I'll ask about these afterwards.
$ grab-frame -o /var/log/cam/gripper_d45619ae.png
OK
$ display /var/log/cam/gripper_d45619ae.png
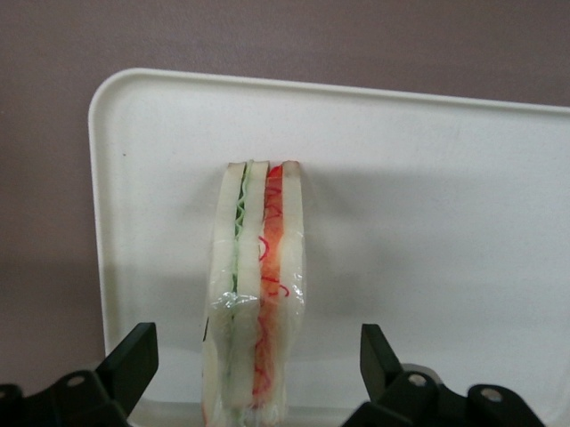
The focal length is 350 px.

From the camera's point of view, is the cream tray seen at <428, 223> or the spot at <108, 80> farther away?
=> The cream tray seen at <428, 223>, it's more distant.
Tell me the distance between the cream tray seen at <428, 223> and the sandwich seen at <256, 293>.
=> Estimated: 15.1 centimetres.
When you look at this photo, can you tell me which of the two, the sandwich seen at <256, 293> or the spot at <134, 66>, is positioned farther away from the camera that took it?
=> The spot at <134, 66> is further away.
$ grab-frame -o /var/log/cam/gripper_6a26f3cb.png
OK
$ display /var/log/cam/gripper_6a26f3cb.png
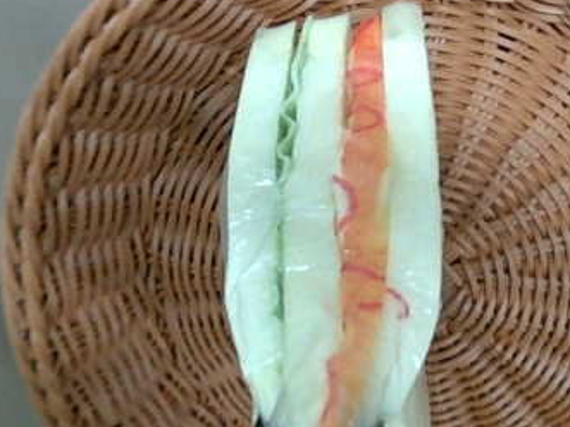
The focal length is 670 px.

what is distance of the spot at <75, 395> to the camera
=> Around 26.8 centimetres.
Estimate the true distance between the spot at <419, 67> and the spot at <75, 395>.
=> roughly 18.5 centimetres
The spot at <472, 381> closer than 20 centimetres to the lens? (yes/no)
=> no
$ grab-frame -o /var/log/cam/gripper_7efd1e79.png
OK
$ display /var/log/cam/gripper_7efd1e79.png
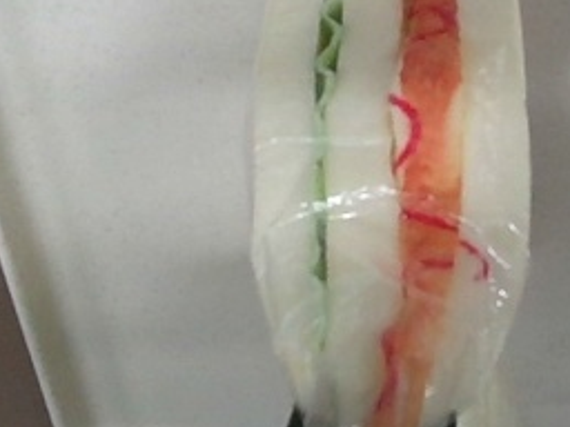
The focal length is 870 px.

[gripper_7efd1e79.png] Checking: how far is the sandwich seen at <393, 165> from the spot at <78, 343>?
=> Roughly 15.8 centimetres.
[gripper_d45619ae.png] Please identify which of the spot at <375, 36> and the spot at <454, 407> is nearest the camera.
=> Going with the spot at <454, 407>.
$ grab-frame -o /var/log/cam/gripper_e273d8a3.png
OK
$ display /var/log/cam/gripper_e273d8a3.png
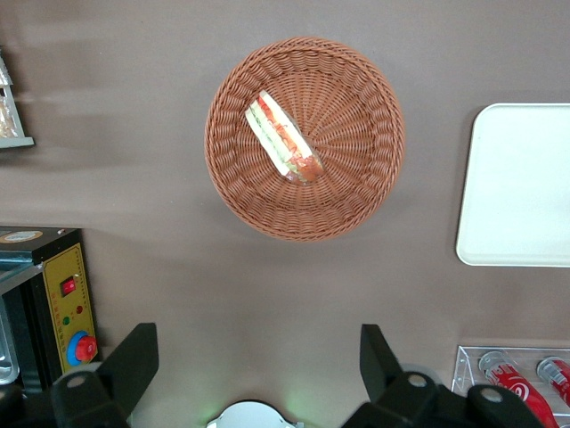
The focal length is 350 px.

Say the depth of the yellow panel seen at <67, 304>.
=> Maybe 58.3 centimetres.
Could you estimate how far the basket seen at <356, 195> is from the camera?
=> The basket seen at <356, 195> sits about 55.3 centimetres away.
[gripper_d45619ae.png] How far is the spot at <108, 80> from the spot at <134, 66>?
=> 1.9 centimetres or so.
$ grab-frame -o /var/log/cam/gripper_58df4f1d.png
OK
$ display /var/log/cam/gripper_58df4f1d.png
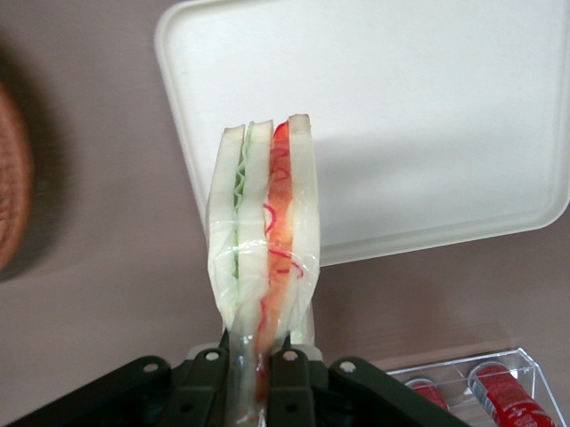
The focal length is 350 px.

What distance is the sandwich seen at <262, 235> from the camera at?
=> The camera is 14.5 centimetres from the sandwich seen at <262, 235>.
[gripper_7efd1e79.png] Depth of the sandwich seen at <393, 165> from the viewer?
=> Maybe 14.5 centimetres.
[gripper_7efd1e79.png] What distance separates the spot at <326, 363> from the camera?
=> Around 13.6 centimetres.
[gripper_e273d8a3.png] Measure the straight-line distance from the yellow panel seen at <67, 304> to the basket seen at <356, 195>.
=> Close to 51.9 centimetres.
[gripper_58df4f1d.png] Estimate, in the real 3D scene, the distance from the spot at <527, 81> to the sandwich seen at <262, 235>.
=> Looks like 33.1 centimetres.
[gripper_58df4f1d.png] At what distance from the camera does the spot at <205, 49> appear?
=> Maybe 30.8 centimetres.
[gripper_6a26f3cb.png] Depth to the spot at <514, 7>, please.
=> It's 23.4 centimetres away.
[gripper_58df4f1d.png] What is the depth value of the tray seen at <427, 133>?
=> Somewhere near 34.0 centimetres.
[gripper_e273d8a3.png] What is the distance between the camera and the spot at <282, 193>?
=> Approximately 57.0 centimetres.
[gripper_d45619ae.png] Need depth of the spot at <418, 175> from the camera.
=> I'd say 23.4 centimetres.
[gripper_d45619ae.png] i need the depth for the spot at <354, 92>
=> I'd say 21.8 centimetres.
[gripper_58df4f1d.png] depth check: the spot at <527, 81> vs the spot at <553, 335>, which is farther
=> The spot at <553, 335> is further.
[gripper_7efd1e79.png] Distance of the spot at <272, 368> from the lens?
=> The spot at <272, 368> sits about 27.1 centimetres away.
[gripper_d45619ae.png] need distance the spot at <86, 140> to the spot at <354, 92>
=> Around 17.5 centimetres, point to point.
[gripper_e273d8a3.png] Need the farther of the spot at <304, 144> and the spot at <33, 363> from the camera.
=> The spot at <33, 363>, I'd say.
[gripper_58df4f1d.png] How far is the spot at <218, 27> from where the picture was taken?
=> 30.2 centimetres or so.
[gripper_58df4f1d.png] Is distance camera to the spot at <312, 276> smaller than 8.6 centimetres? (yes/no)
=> no
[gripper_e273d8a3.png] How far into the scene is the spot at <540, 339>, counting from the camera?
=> About 63.4 centimetres.
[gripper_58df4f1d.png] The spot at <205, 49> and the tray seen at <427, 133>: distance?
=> 22.5 centimetres or so.
